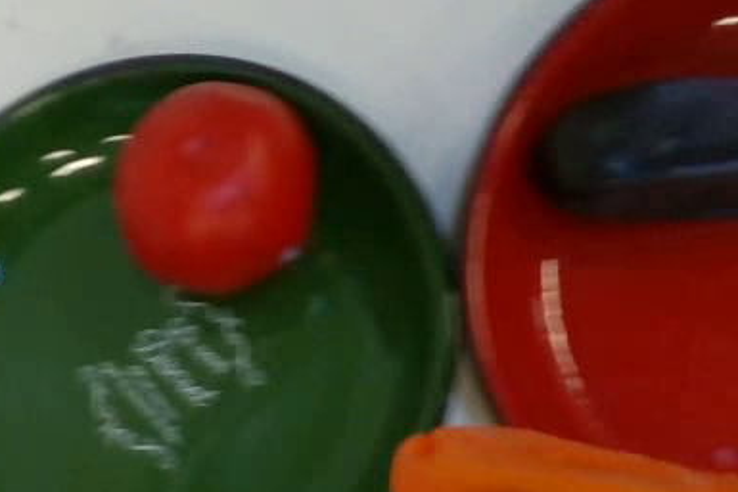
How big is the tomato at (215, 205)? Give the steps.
True size: about 7.2 cm
Opposite edges: (215, 83), (215, 293)
Size in pixels = 293 - 83 = 210 px
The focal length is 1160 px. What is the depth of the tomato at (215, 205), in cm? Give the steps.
Depth = focal length * true size / size in pixels = 1160 * 7.2 / 210 = 39.8 cm
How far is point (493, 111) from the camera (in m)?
0.439
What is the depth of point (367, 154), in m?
0.409
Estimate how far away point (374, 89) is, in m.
0.451
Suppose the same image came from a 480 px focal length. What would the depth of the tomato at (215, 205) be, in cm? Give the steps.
Depth = focal length * true size / size in pixels = 480 * 7.2 / 210 = 16.5 cm
